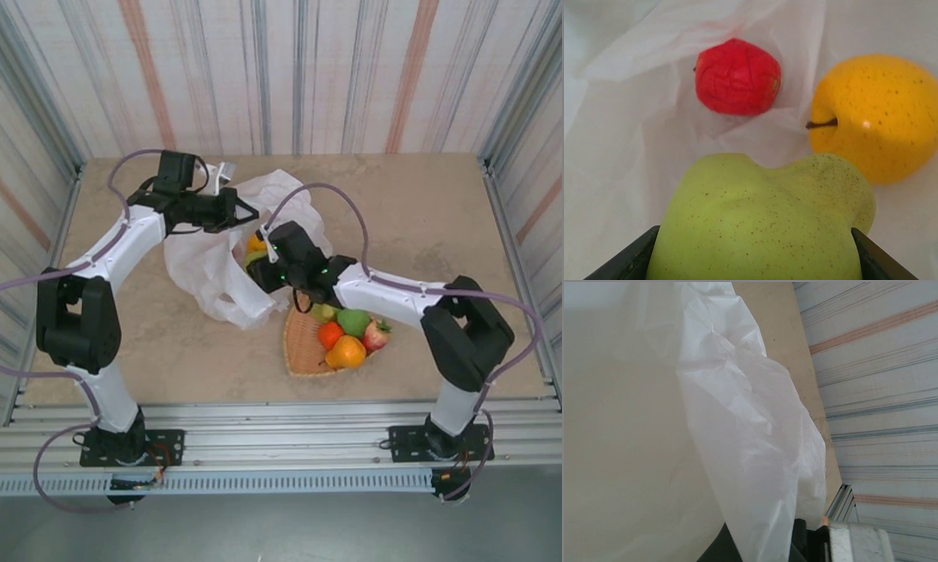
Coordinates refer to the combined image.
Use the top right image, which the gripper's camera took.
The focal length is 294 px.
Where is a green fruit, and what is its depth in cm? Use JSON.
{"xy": [752, 243], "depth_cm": 7.6}
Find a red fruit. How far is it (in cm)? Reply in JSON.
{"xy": [737, 77], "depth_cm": 20.4}
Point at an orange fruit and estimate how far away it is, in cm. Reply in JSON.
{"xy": [883, 112], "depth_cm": 15.5}
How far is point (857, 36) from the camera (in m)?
0.255
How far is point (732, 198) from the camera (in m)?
0.085
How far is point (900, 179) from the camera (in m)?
0.173
